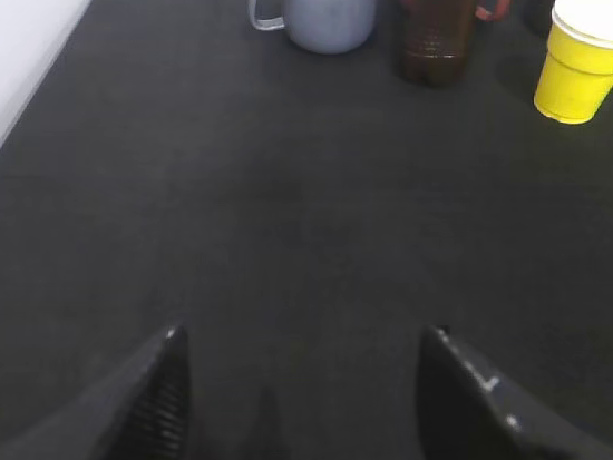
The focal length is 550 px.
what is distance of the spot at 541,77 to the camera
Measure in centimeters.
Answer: 45.4 cm.
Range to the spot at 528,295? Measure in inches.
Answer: 13.4 in.
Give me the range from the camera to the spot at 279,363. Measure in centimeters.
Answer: 30.8 cm.
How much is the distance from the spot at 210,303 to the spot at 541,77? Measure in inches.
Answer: 12.8 in.
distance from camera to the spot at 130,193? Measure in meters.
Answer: 0.389 m.
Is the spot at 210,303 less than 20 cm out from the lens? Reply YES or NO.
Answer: NO.
